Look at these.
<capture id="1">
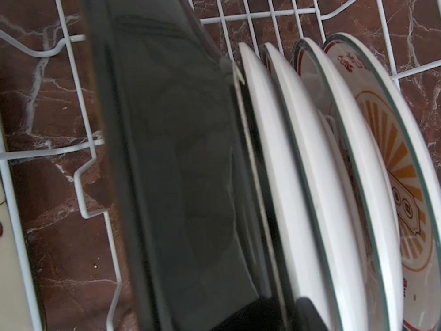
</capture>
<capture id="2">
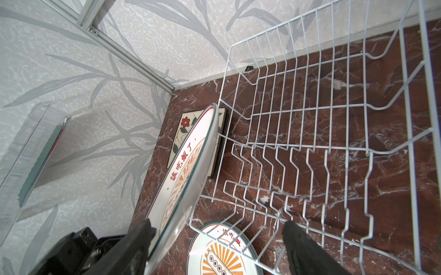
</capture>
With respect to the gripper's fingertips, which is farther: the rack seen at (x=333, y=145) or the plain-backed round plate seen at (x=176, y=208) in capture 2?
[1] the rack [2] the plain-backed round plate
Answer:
1
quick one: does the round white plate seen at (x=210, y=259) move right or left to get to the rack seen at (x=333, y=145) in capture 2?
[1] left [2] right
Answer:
2
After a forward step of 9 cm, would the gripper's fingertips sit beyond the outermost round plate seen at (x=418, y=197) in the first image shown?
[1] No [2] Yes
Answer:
2
